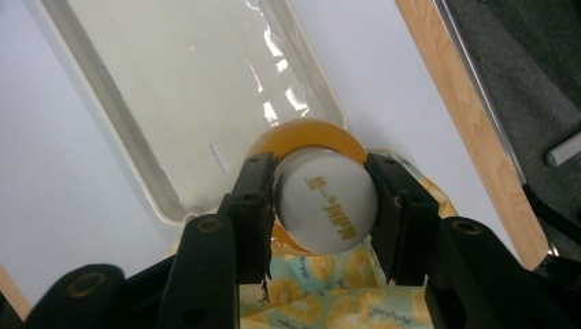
Query: Say whether the spot at pixel (306, 222) is located less than 4 cm from the camera that shot this. Return a boolean.
Result: False
Query: What's the depth of the amber bottle located at (328, 200) in this frame (cm)?
Result: Approximately 8.6 cm
Query: How far is the cream tray located at (147, 181) from me, looking through this camera (cm)?
Result: Approximately 27.4 cm
Query: Given the spot at pixel (562, 48) and the spot at pixel (225, 96), return the one closer to the camera.
Result: The spot at pixel (225, 96)
Query: Compute the norm of the vector from the cream tray located at (147, 181) to the amber bottle located at (328, 200). Report lengths in cm.
Result: Approximately 23.6 cm
Query: Which of the two, the spot at pixel (561, 237) or the spot at pixel (421, 267), is further from the camera?
Result: The spot at pixel (561, 237)
Query: The spot at pixel (225, 96) and the spot at pixel (278, 305): distance (cm)?
Result: Approximately 22.9 cm
